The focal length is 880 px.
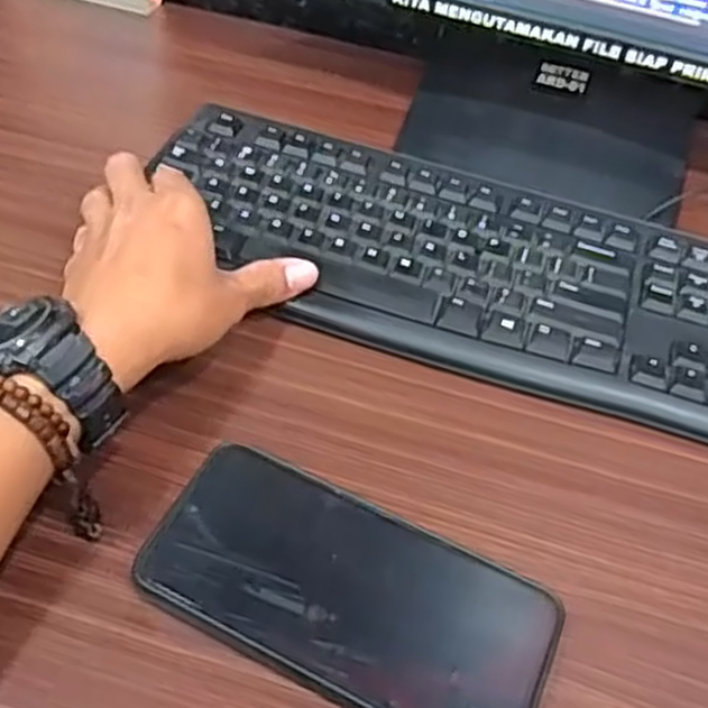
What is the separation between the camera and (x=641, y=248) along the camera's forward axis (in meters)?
0.517

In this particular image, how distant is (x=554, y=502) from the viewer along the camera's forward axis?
40.7 centimetres

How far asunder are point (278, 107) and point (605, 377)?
13.28 inches

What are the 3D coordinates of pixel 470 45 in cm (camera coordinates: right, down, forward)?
(8.9, -24.1, 67.8)

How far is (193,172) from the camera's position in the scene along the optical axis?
1.708 feet

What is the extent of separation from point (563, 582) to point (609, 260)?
20.5cm

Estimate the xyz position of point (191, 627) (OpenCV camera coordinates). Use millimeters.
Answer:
(-65, 108, 353)

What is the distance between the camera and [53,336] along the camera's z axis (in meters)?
0.337

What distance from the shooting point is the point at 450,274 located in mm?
484

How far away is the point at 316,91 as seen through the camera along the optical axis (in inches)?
26.68

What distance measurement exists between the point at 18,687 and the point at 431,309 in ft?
0.857

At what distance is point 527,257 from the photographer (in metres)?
0.502

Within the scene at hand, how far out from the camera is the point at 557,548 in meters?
0.393

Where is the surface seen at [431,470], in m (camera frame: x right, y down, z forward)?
(0.035, 0.053, 0.415)

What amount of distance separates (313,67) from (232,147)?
0.632 feet

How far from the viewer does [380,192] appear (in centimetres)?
52.6
